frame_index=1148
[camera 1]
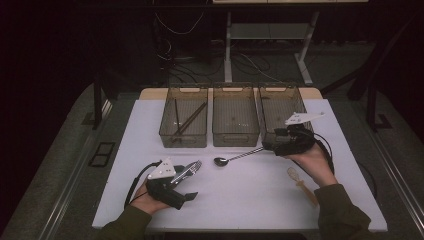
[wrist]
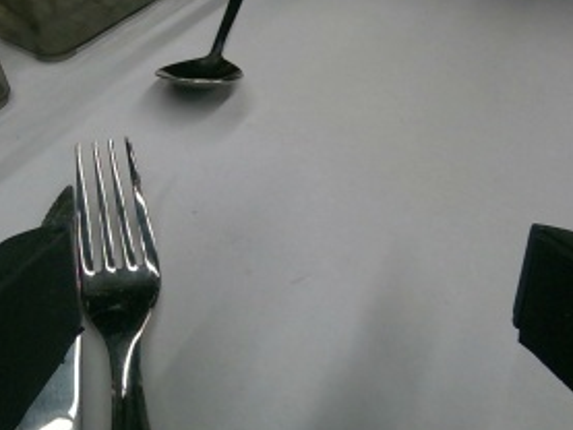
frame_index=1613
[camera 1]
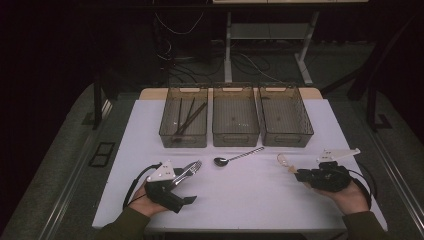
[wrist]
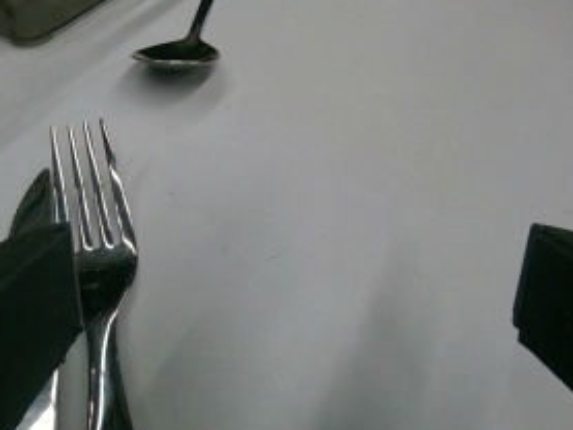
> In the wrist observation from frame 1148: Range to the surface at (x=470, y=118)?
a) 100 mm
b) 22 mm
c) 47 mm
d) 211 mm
d)
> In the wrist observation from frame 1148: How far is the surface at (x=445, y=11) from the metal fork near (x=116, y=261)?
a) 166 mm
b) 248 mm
b)
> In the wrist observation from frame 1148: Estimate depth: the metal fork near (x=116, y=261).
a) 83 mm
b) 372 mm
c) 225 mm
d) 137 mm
d)
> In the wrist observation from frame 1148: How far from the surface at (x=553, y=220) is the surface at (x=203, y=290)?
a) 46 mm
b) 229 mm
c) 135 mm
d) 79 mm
c)
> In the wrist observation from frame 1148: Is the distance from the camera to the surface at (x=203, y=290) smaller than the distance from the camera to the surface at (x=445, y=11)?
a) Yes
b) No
a)
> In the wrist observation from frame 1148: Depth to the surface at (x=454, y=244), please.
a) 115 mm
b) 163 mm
b)
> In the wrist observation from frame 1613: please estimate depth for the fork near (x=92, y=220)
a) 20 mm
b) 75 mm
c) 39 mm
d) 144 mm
d)
